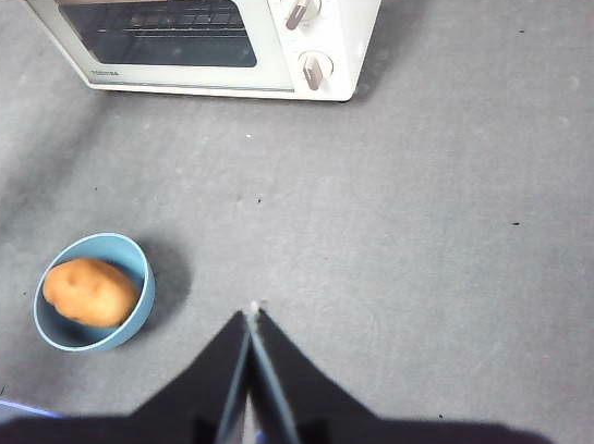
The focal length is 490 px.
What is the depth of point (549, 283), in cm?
41.7
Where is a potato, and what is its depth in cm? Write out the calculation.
Pixel: (86, 288)
Endpoints: (49, 271), (129, 311)
Size in pixels = √((129 - 49)² + (311 - 271)²) = 89 px
True size ≈ 8.7 cm
Distance from the camera = focal length · true size / size in pixels = 490 · 8.7 / 89 = 47.9 cm
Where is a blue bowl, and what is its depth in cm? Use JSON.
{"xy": [72, 336], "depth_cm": 48.1}
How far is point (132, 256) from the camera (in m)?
0.507
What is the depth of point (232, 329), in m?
0.116
